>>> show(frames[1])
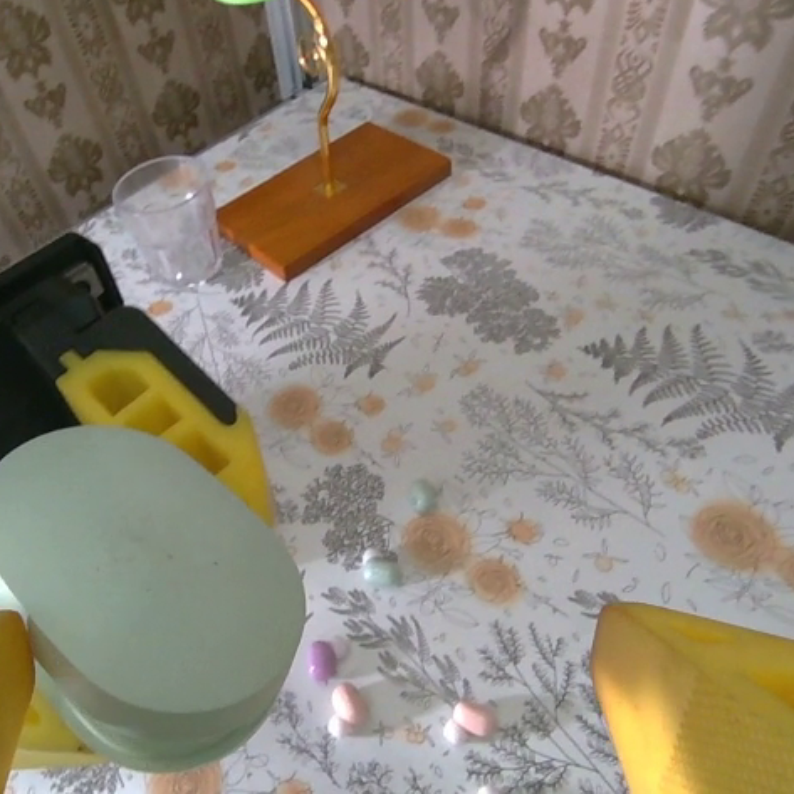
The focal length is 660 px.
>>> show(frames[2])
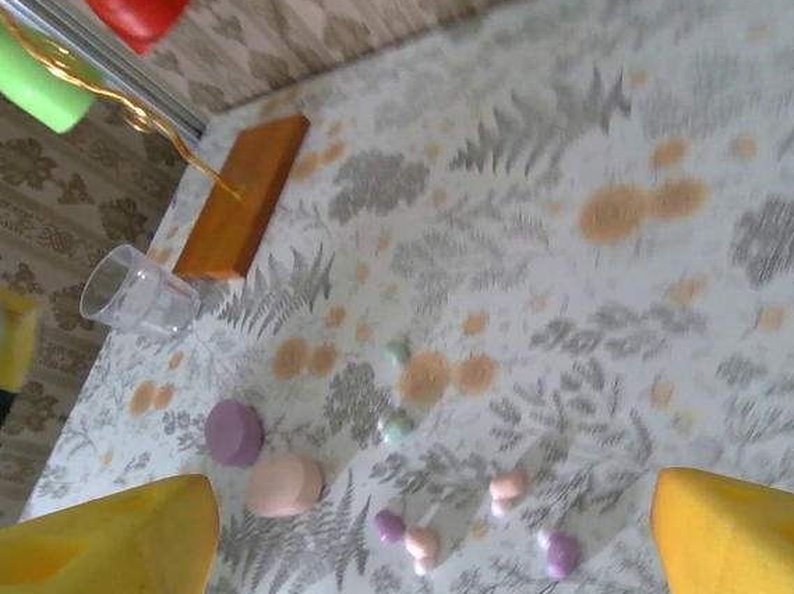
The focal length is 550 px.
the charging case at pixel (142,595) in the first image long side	6.1 cm.
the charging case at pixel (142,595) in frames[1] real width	4.0 cm.
